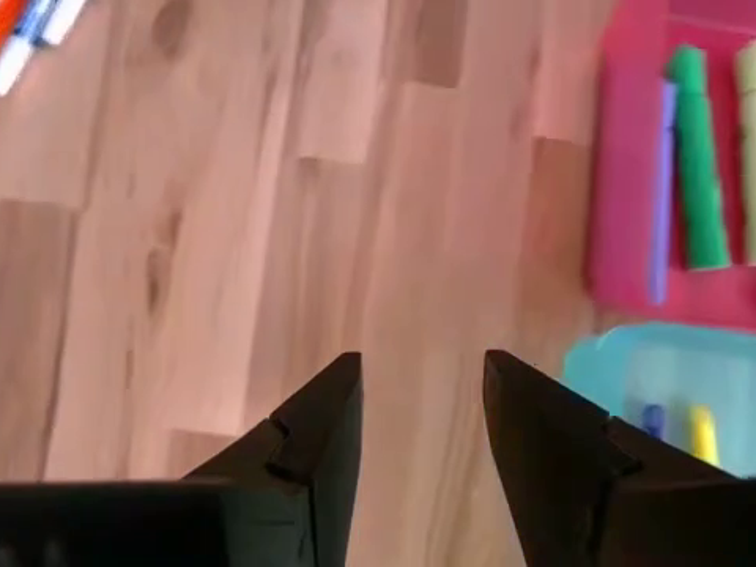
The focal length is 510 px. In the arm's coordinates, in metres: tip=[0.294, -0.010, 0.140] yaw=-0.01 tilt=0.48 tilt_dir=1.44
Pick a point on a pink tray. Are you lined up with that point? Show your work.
Pink tray: at (718, 150)
Spot straight below the gripper: (383, 355)
Offset right in the image ≈ 0.187 m
Offset up in the image ≈ 0.113 m
Image right, in the arm's axes = (cos(yaw), sin(yaw)) = (cos(-0.01), sin(-0.01)) = (1.000, -0.010)
Image up, in the arm's axes = (-sin(yaw), cos(yaw)) = (0.010, 1.000)
Move = offset right * image right + offset up * image up = 0.187 * (1.000, -0.010) + 0.113 * (0.010, 1.000) = (0.188, 0.111) m
New position = tip + move = (0.294, -0.010) + (0.188, 0.111) = (0.482, 0.101) m
Length of the move = sqrt(0.188^2 + 0.111^2) = 0.218 m
Lined up (within 0.02 m)? 0.218 >= 0.02, so no
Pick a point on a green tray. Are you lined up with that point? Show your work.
Green tray: at (678, 426)
Spot straight below the gripper: (383, 355)
Offset right in the image ≈ 0.158 m
Offset up in the image ≈ -0.037 m
Image right, in the arm's axes = (cos(yaw), sin(yaw)) = (cos(-0.01), sin(-0.01)) = (1.000, -0.010)
Image up, in the arm's axes = (-sin(yaw), cos(yaw)) = (0.010, 1.000)
Move = offset right * image right + offset up * image up = 0.158 * (1.000, -0.010) + (-0.037) * (0.010, 1.000) = (0.158, -0.039) m
New position = tip + move = (0.294, -0.010) + (0.158, -0.039) = (0.452, -0.049) m
Length of the move = sqrt(0.158^2 + (-0.039)^2) = 0.163 m
Lined up (within 0.02 m)? 0.163 >= 0.02, so no
